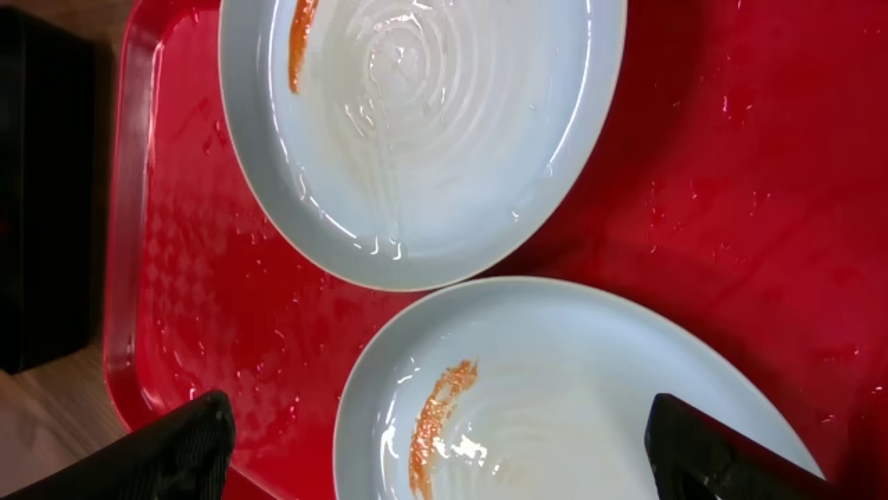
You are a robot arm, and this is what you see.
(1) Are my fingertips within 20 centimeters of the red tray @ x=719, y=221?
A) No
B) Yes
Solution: B) Yes
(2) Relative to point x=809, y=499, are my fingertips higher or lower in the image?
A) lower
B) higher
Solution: B) higher
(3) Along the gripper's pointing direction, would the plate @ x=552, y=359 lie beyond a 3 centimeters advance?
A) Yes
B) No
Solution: A) Yes
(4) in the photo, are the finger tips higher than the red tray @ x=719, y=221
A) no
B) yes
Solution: A) no
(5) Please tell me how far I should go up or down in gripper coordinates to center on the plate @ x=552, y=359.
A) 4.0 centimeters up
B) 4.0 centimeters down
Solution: B) 4.0 centimeters down
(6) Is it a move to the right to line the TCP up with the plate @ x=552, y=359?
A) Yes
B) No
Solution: A) Yes
